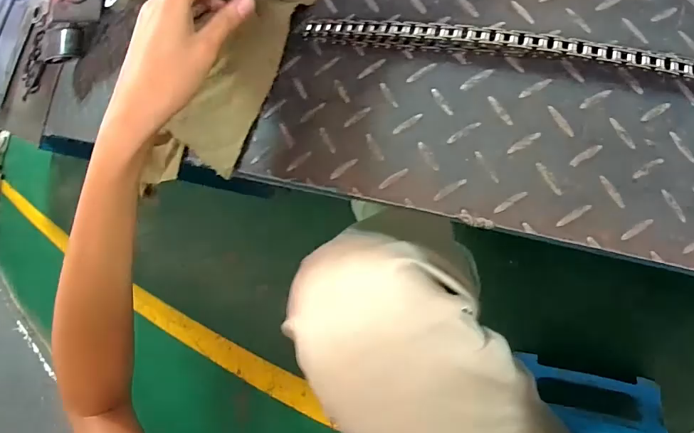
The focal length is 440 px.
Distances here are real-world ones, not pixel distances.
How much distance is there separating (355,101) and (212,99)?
15.5cm

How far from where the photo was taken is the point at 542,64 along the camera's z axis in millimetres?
252

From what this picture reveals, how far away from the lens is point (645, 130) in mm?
215

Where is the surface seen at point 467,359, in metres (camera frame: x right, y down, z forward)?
(0.081, 0.101, 0.288)

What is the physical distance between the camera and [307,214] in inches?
42.07

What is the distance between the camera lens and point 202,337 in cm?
136.1

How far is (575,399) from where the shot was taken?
66.4 centimetres

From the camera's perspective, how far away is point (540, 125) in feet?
0.82

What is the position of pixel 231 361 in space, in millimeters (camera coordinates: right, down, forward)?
(-382, 441, 1294)

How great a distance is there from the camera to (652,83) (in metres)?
0.21

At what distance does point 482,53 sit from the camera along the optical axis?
268 mm

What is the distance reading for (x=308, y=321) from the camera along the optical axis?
11.28 inches

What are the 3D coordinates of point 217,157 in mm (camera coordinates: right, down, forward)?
(-116, -51, 374)
